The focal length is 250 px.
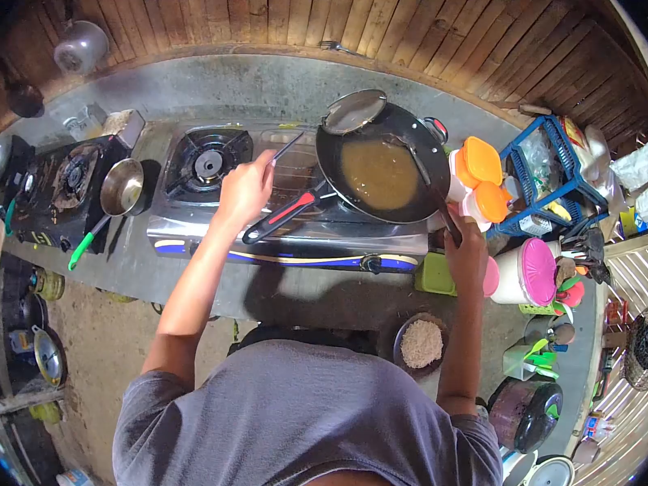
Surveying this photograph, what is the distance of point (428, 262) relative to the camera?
62.9 cm

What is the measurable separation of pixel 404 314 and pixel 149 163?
0.94m

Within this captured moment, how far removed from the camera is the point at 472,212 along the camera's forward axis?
2.103 feet

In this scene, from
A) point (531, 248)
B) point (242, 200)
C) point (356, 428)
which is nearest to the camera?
point (356, 428)

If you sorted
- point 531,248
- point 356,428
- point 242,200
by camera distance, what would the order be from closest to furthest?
point 356,428 → point 242,200 → point 531,248

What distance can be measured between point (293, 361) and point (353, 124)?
0.50 m

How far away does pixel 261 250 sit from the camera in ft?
1.85

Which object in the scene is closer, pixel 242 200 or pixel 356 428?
pixel 356 428

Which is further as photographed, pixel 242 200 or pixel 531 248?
pixel 531 248

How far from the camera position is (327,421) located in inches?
6.93

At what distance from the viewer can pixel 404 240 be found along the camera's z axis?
600mm

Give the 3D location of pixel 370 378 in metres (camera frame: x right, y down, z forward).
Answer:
(0.047, 0.136, 0.225)

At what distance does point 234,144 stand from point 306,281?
40.5 centimetres

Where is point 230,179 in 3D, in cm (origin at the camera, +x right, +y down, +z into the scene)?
(-14.0, -9.7, 35.1)

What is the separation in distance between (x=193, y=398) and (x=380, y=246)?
51.7cm

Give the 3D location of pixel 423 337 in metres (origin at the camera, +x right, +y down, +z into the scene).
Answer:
(0.281, 0.264, 0.630)

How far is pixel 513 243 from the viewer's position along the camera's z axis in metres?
0.80

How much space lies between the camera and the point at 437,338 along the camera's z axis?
0.63 meters

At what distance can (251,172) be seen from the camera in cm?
34.6

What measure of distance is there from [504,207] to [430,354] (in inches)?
19.44

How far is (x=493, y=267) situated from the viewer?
57.8 cm

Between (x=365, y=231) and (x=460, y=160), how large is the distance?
0.40 meters
